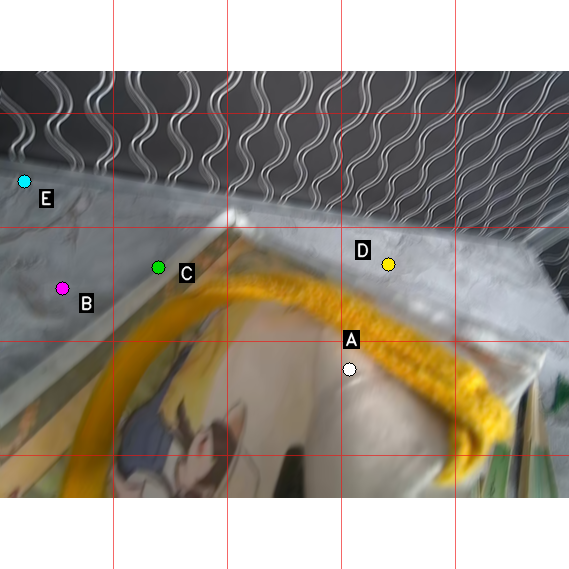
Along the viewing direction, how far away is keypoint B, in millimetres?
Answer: 325
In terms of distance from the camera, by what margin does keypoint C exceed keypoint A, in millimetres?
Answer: 262
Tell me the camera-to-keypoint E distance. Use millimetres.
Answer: 360
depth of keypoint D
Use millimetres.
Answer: 486
